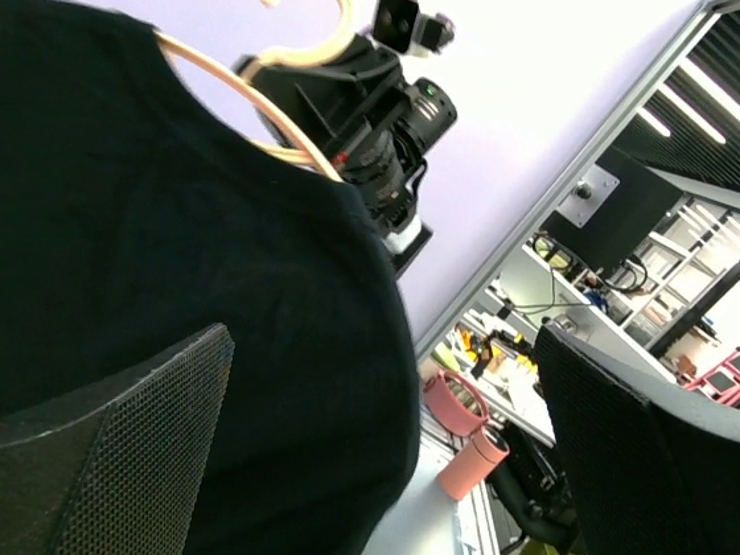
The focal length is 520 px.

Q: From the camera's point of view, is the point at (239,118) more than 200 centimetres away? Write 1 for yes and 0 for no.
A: 0
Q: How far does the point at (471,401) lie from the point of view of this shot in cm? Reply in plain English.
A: Looks like 122.9 centimetres.
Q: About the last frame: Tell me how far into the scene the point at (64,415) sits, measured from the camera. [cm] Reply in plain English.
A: Maybe 8.5 centimetres.
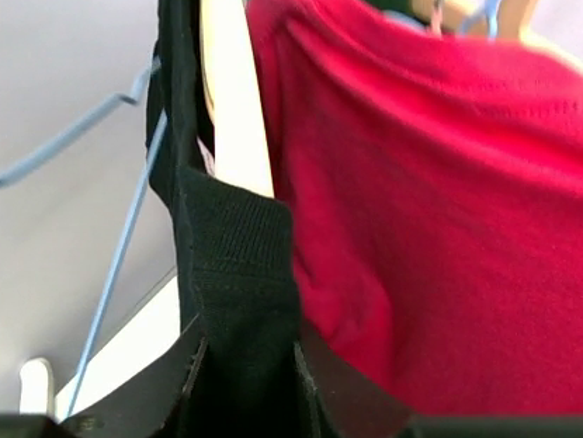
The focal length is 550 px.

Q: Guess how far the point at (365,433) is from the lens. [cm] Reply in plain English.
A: Somewhere near 6.8 centimetres.
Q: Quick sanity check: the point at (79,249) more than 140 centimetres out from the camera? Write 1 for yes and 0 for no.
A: 0
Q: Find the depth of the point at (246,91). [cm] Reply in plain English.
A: I'd estimate 15.0 centimetres.
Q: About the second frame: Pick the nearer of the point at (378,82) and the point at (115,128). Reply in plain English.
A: The point at (378,82) is nearer the lens.
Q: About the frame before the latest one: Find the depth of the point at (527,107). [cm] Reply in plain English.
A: It's roughly 84.4 centimetres from the lens.
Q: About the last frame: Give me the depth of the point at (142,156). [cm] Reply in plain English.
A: 60.9 centimetres or so.
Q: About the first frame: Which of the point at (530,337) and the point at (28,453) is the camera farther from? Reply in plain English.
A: The point at (530,337), I'd say.
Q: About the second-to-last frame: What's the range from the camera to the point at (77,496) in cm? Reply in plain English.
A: Maybe 7.7 centimetres.
